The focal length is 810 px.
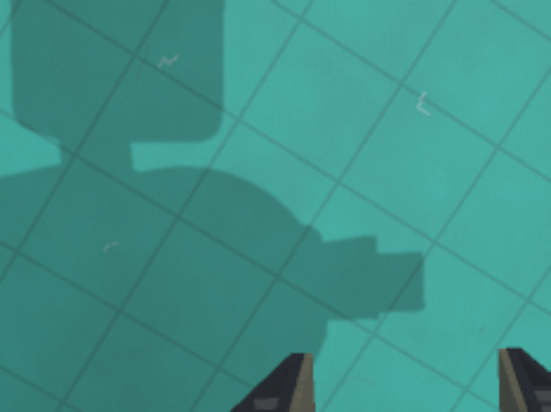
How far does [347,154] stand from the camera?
25.1 cm

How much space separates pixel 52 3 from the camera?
25.1cm

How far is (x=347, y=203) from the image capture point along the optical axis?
0.254 m

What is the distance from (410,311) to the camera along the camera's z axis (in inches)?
10.22

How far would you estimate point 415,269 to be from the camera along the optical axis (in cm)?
25.6
